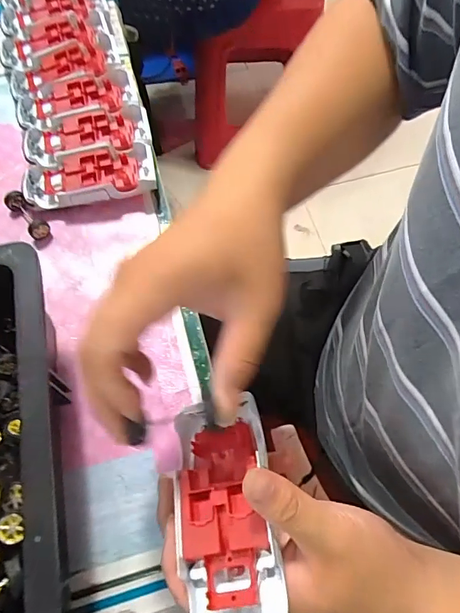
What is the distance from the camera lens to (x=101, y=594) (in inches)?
11.84

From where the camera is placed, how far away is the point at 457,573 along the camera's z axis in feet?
0.835

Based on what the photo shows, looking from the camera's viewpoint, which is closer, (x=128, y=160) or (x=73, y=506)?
(x=73, y=506)

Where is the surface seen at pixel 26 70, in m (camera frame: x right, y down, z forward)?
(-0.237, -0.275, 0.491)

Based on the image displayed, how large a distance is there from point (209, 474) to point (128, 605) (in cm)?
13.3

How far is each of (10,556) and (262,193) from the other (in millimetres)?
251

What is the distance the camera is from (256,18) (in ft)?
3.165

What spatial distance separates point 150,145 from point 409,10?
25.7 cm

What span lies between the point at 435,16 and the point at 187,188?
1104 mm

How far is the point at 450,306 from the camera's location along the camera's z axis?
23.7 cm

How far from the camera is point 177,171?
4.307ft

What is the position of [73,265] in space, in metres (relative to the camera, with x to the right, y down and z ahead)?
(-0.151, -0.040, 0.407)

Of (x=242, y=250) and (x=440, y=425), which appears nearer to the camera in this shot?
(x=242, y=250)

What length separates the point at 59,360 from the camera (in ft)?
1.196

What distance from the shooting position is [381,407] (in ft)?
1.018

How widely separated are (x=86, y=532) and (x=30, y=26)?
1.826 ft

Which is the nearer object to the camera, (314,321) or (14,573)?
(14,573)

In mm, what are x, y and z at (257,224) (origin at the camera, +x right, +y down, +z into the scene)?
(15, -44, 226)

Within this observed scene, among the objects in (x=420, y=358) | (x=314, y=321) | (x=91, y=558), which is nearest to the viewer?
(x=420, y=358)

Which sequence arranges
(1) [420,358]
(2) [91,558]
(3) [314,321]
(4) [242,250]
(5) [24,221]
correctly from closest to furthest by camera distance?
(4) [242,250], (1) [420,358], (2) [91,558], (5) [24,221], (3) [314,321]

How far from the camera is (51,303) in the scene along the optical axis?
386 millimetres

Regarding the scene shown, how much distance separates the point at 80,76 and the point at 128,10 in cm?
61.8

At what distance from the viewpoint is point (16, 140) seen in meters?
0.462
